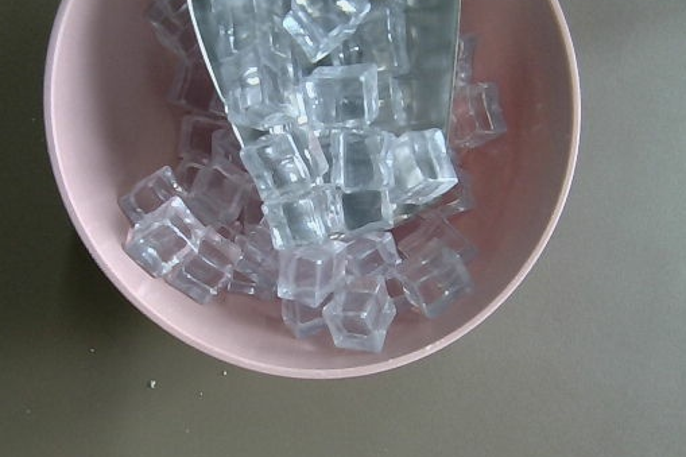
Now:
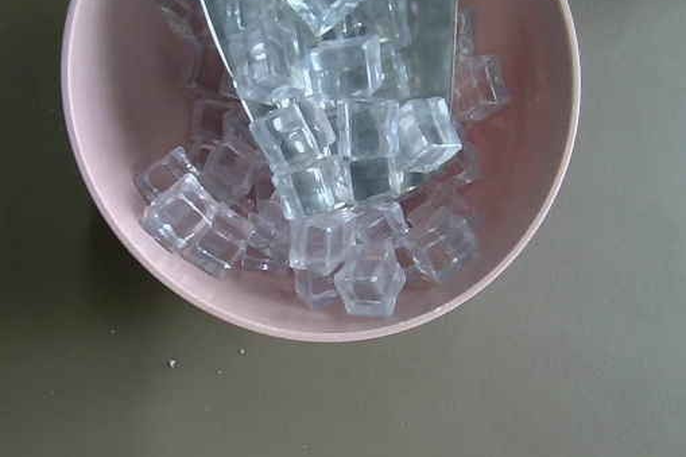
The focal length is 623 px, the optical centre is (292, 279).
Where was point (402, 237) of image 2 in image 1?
[393, 268]
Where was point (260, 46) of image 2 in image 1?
[254, 70]
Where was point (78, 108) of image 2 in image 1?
[61, 129]
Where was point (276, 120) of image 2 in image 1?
[269, 149]
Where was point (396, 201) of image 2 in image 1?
[388, 231]
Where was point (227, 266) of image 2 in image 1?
[212, 291]
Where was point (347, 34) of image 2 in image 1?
[343, 59]
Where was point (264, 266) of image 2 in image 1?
[251, 290]
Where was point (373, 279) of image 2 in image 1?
[363, 315]
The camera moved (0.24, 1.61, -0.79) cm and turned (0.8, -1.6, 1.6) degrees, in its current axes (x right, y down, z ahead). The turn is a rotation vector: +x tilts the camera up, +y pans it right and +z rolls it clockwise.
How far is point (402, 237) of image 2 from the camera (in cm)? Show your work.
Match in image 1: (393, 268)
Lens distortion: small
Corrected for the turn = (393, 268) rotated by (-0.8, 1.6, -1.6) degrees = (411, 274)
Shift in y = 274 - 237 = 37 px
Pixels from centre = 274 - 279 = -5 px
Depth = (focal length * move down - pixels from centre * move ahead) / shift = (623 * 1.61 - (-5) * (-0.79)) / 37 = (1003.03 - 3.95) / 37 = 999.08 / 37 = 27.0 cm
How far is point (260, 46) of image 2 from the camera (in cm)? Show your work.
Match in image 1: (254, 70)
Lens distortion: small
Corrected for the turn = (254, 70) rotated by (-0.8, 1.6, -1.6) degrees = (266, 81)
Shift in y = 81 - 46 = 35 px
Pixels from centre = 81 - 279 = -198 px
Depth = (focal length * move down - pixels from centre * move ahead) / shift = (623 * 1.61 - (-198) * (-0.79)) / 35 = (1003.03 - 156.42) / 35 = 846.61 / 35 = 24.2 cm
